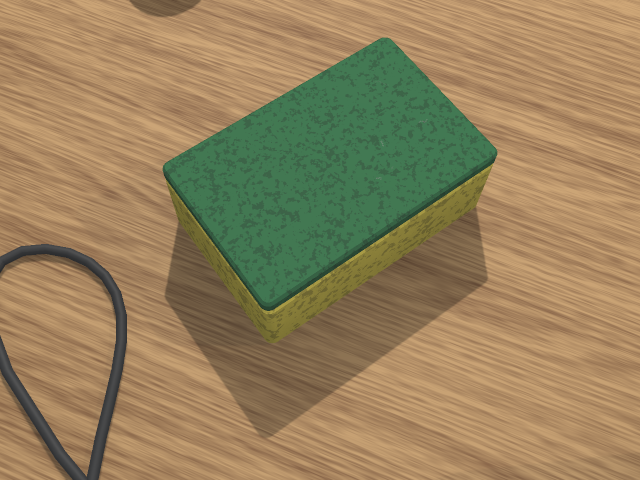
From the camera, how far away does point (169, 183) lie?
27.7cm

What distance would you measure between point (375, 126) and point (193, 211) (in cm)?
7.2

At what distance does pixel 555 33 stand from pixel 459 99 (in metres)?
0.059

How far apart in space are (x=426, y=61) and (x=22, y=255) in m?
0.188

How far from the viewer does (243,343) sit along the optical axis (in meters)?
0.290

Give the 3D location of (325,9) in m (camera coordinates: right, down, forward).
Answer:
(0.003, -0.105, 0.359)

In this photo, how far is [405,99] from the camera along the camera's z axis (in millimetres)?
289

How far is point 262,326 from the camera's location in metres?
0.277

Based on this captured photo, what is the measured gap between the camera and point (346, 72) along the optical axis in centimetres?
29.4

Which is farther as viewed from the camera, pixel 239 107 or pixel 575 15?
pixel 575 15

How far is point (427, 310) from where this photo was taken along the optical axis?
297 mm

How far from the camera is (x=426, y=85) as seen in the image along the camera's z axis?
0.959 ft

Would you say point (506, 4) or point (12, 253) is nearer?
point (12, 253)

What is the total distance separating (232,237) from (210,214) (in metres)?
0.012

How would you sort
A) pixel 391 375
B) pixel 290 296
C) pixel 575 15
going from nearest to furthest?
pixel 290 296 < pixel 391 375 < pixel 575 15

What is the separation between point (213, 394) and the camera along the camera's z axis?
0.281 meters

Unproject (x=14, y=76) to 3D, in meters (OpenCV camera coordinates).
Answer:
(-0.132, -0.071, 0.340)

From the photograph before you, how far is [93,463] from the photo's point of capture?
0.266m

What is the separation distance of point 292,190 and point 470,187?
2.64 inches

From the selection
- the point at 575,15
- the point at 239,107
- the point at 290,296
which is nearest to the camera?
the point at 290,296

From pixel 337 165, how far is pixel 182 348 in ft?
0.288

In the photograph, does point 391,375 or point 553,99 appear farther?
point 553,99

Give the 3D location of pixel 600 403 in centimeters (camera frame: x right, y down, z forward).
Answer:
(10.1, 5.9, 28.2)
